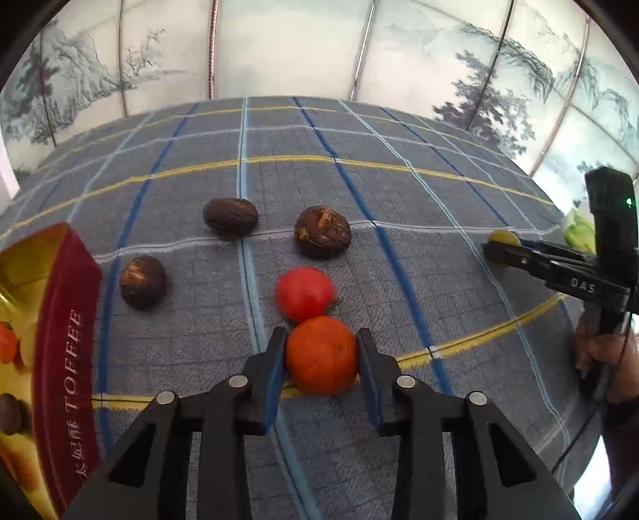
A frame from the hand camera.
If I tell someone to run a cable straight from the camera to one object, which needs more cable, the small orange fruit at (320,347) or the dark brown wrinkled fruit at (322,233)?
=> the dark brown wrinkled fruit
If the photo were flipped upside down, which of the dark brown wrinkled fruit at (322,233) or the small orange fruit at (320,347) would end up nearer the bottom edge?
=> the dark brown wrinkled fruit
